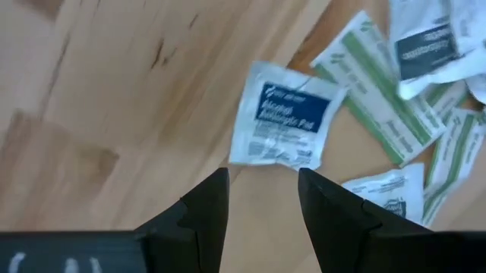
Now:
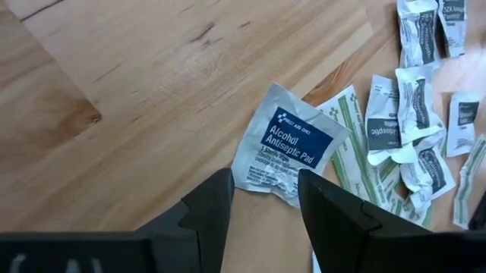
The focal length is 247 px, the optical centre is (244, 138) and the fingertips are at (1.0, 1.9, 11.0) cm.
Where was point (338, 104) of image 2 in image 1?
[342, 45]
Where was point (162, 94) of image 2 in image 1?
[152, 119]
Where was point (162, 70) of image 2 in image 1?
[143, 101]
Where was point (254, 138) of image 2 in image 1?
[248, 116]
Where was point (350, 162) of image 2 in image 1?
[374, 103]
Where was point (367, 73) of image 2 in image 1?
out of view
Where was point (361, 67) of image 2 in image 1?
out of view
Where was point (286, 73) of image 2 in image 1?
[262, 45]
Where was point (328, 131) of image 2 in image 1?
[324, 94]
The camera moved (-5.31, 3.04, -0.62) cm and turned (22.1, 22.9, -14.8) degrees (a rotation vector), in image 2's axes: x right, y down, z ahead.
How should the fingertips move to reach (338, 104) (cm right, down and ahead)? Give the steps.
Match in image 1: (342, 45)
Lens distortion: small
Without the rotation = (342, 45) rotated by (-22.1, -22.9, 14.8) degrees = (242, 160)
Parallax in x = 242 − 338 = -96 px
Pixels from centre = 242 − 244 = -2 px
Depth = (focal length × move right − pixels from centre × move ahead) / parallax = (247 × (-5.31) − (-2) × (-0.62)) / (-96) = (-1311.57 − 1.24) / (-96) = -1312.81 / (-96) = 13.7 cm
Right of the camera = (x − centre x) × depth / focal length = (338 − 244) × 13.7 / 247 = 5.2 cm
Down from the camera = (y − centre y) × depth / focal length = (104 − 138) × 13.7 / 247 = -1.9 cm
From the fingertips = (right, down, depth) − fingertips = (5.2, -1.9, 13.7) − (1.0, 1.9, 11.0) = (4.2, -3.8, 2.7) cm
If I closed now, would that point be between the fingertips? no
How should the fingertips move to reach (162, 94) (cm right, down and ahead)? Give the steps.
Match in image 1: (152, 119)
Lens distortion: small
Without the rotation = (152, 119) rotated by (-22.1, -22.9, 14.8) degrees = (3, 179)
Parallax in x = 3 − 162 = -159 px
Pixels from centre = 3 − 244 = -241 px
Depth = (focal length × move right − pixels from centre × move ahead) / parallax = (247 × (-5.31) − (-241) × (-0.62)) / (-159) = (-1311.57 − 149.42) / (-159) = -1460.99 / (-159) = 9.2 cm
Right of the camera = (x − centre x) × depth / focal length = (162 − 244) × 9.2 / 247 = -3.1 cm
Down from the camera = (y − centre y) × depth / focal length = (94 − 138) × 9.2 / 247 = -1.6 cm
From the fingertips = (right, down, depth) − fingertips = (-3.1, -1.6, 9.2) − (1.0, 1.9, 11.0) = (-4.1, -3.5, -1.8) cm
If I closed now, would that point be between the fingertips? no
